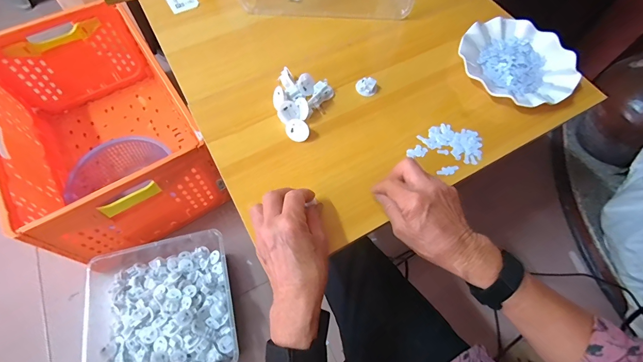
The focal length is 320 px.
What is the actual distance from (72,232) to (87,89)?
2.030 feet

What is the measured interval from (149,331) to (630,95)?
1.293 metres

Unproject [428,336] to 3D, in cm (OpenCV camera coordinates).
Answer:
(15.9, 23.1, 47.4)

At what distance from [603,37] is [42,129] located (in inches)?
71.96

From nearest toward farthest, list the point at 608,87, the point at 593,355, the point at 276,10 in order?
the point at 593,355
the point at 276,10
the point at 608,87

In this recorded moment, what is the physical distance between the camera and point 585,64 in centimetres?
113.2

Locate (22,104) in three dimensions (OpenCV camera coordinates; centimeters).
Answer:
(-88.9, -22.7, 95.3)

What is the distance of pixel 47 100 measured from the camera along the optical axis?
1.002 metres

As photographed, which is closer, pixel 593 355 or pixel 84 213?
pixel 593 355

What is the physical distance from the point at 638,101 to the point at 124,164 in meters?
1.413

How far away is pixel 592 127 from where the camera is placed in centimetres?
92.9

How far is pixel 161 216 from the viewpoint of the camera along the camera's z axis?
0.810 metres

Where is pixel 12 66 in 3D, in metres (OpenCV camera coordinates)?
(-0.858, -0.317, 0.888)

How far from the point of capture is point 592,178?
965 millimetres

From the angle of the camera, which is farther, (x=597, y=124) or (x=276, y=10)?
(x=597, y=124)

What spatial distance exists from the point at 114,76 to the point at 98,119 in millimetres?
157

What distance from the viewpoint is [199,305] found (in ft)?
2.328

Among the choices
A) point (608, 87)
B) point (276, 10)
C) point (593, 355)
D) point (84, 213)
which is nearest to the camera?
point (593, 355)

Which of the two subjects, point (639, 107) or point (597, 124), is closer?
point (639, 107)

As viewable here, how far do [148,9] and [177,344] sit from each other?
2.170 ft

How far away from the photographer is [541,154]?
1.178 meters

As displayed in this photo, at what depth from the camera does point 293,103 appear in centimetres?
45.9

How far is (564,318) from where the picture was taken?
0.317 meters
